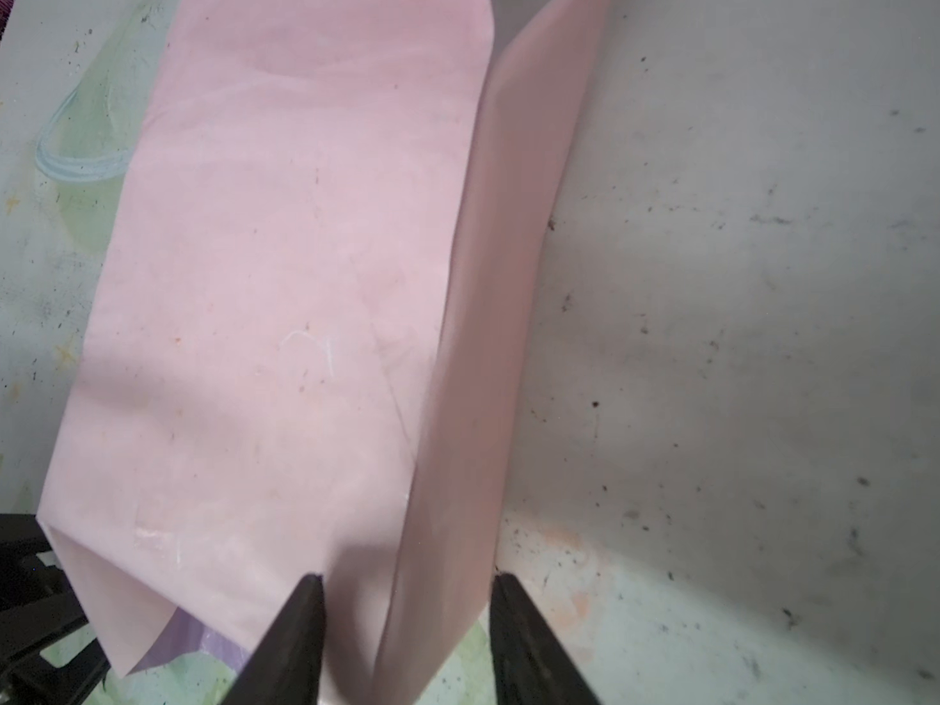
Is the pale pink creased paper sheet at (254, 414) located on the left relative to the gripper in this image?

Yes

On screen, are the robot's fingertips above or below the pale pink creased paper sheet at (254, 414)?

Below

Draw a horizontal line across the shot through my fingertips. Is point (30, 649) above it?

No

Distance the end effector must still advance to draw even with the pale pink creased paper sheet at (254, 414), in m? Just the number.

0.034

